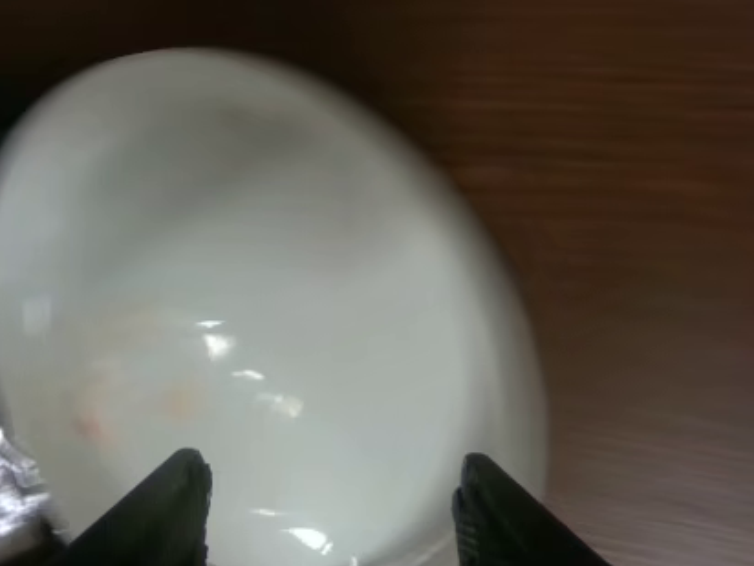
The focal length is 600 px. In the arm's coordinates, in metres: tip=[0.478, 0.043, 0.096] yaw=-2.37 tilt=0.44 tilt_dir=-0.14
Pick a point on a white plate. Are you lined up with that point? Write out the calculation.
White plate: at (246, 303)
Where the gripper would land: (411, 354)
Gap right in the picture ≈ -0.053 m
Gap up in the picture ≈ 0.014 m
Picture right, in the arm's axes = (cos(yaw), sin(yaw)) = (cos(-2.37), sin(-2.37)) = (-0.717, -0.697)
Picture up, in the arm's axes = (-sin(yaw), cos(yaw)) = (0.697, -0.717)
Move = gap right × picture right + gap up × picture up = -0.053 × (-0.717, -0.697) + 0.014 × (0.697, -0.717) = (0.048, 0.027) m
New position = tip + move = (0.478, 0.043) + (0.048, 0.027) = (0.526, 0.070) m
Distance to move = √(0.048² + 0.027²) = 0.055 m
Lined up (within 0.02 m)? 0.055 ≥ 0.02, so no
